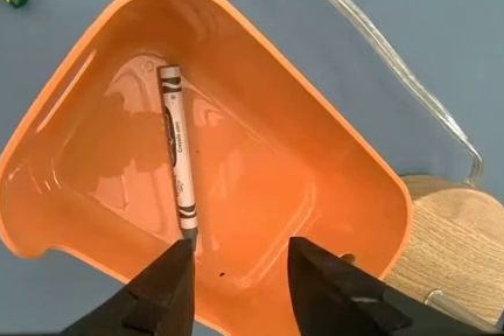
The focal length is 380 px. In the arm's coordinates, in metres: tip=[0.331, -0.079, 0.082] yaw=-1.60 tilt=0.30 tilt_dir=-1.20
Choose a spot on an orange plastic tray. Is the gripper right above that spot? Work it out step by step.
Orange plastic tray: pixel (64, 140)
Where the gripper would land: (181, 198)
Gap right in the picture ≈ -0.051 m
Gap up in the picture ≈ 0.029 m
Picture right, in the arm's axes = (cos(yaw), sin(yaw)) = (cos(-1.60), sin(-1.60)) = (-0.029, -1.000)
Picture up, in the arm's axes = (-sin(yaw), cos(yaw)) = (1.000, -0.029)
Move = gap right · picture right + gap up · picture up = -0.051 · (-0.029, -1.000) + 0.029 · (1.000, -0.029) = (0.030, 0.050) m
Goal = tip + move = (0.331, -0.079) + (0.030, 0.050) = (0.361, -0.029) m
Distance to move = √(0.030² + 0.050²) = 0.058 m
Lined up (within 0.02 m)? 0.058 ≥ 0.02, so no
